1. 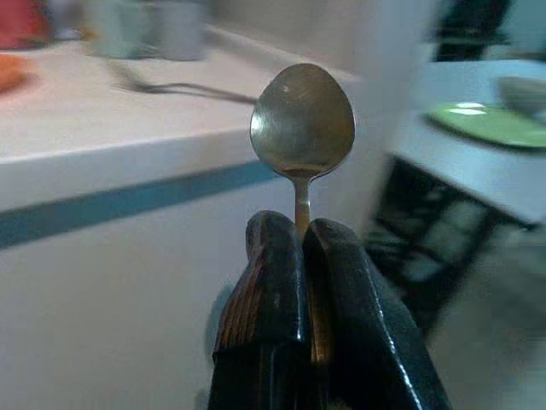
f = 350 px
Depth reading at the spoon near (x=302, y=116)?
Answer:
The scene depth at the spoon near (x=302, y=116) is 0.135 m.
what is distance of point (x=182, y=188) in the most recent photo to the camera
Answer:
The range from the camera to point (x=182, y=188) in the most recent photo is 0.295 m.
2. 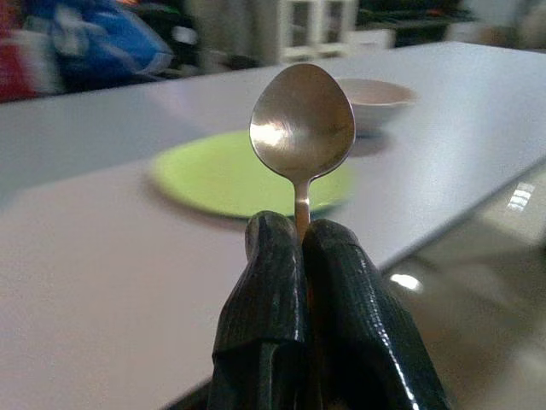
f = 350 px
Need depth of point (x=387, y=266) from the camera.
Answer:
Looking through the camera, point (x=387, y=266) is about 0.303 m away.
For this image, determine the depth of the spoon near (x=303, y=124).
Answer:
In this image, the depth of the spoon near (x=303, y=124) is roughly 0.131 m.
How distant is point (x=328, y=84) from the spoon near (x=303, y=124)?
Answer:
Measured point to point, the spoon near (x=303, y=124) and point (x=328, y=84) are 0.020 m apart.
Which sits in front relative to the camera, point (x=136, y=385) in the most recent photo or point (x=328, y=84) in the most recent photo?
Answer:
In the comparison between point (x=136, y=385) in the most recent photo and point (x=328, y=84) in the most recent photo, the closer to the camera is point (x=328, y=84) in the most recent photo.
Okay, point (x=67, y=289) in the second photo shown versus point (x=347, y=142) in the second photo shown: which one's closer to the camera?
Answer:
Of point (x=67, y=289) in the second photo shown and point (x=347, y=142) in the second photo shown, the camera is closer to point (x=347, y=142) in the second photo shown.
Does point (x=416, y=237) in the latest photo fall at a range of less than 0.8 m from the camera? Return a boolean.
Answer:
true
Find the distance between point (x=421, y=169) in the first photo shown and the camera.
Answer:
The camera sees point (x=421, y=169) in the first photo shown at a depth of 0.537 m.
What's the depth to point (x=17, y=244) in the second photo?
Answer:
Relative to the camera, point (x=17, y=244) in the second photo sits at a depth of 0.311 m.
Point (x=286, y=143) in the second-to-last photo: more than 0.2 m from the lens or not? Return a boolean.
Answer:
false
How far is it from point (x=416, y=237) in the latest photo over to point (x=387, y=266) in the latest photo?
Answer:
The direct distance between point (x=416, y=237) in the latest photo and point (x=387, y=266) in the latest photo works out to 0.054 m.
